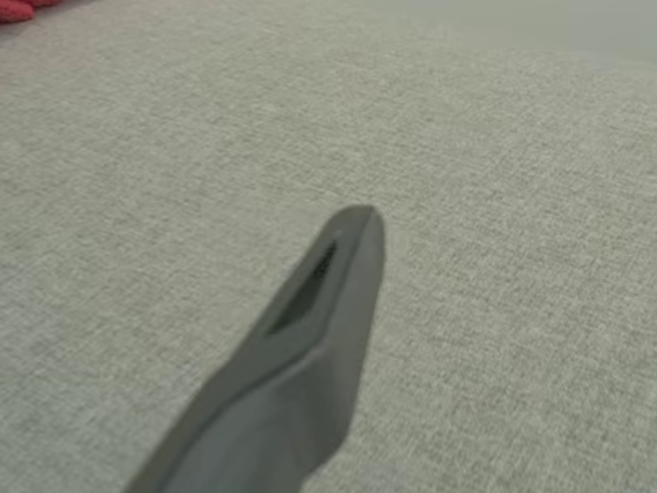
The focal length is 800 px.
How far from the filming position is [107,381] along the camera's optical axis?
0.217 meters

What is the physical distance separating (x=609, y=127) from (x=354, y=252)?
0.209m

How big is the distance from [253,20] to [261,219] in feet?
0.618

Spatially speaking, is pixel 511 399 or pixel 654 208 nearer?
pixel 511 399

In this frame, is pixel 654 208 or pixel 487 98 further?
pixel 487 98

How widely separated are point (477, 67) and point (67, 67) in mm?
180

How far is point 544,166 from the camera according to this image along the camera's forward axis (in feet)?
0.859

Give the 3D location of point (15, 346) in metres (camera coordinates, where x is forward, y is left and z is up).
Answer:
(0.234, 0.079, -0.025)

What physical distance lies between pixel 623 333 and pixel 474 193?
75mm

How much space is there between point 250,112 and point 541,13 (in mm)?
444

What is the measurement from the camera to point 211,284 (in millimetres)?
239

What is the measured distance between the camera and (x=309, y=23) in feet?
1.329

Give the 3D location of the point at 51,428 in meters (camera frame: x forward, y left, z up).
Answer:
(0.209, 0.062, -0.042)

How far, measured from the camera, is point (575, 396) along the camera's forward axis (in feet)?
0.606

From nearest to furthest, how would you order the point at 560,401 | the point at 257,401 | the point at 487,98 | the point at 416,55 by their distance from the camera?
the point at 257,401, the point at 560,401, the point at 487,98, the point at 416,55

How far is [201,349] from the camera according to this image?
21.9cm

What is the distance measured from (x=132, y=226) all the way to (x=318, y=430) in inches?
7.48

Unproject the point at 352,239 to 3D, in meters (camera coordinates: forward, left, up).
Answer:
(0.103, -0.003, 0.001)

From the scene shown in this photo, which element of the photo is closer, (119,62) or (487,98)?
(487,98)

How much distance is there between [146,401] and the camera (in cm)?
21.0

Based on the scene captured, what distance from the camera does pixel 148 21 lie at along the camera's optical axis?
41.7 cm

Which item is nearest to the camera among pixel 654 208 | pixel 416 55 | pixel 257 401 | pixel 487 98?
pixel 257 401

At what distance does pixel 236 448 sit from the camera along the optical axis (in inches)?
3.04
